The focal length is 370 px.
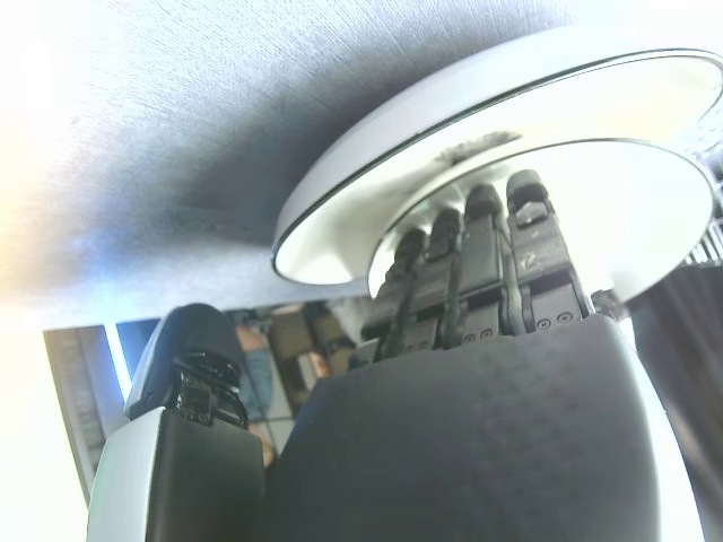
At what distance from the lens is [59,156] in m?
0.09

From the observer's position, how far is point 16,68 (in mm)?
65

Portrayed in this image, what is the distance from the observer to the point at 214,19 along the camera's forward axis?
71 mm

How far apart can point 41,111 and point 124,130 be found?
1.6 cm

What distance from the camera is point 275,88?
0.09m

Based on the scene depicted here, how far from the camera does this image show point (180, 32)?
0.233 feet

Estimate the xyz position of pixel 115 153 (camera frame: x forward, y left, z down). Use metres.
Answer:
(0.095, 0.070, -0.035)

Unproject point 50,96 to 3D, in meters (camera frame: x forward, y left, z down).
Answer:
(0.073, 0.068, -0.039)

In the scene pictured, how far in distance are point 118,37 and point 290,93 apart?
0.130 feet

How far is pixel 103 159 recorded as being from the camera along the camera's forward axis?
0.10 meters

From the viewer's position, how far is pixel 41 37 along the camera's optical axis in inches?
2.43

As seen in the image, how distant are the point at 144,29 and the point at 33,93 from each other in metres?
0.03

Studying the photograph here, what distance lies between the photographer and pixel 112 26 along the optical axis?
0.07 m

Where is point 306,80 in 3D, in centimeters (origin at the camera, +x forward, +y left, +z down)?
(9.6, 2.1, -5.3)

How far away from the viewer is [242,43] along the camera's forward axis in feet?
0.26

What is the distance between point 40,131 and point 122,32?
0.03m
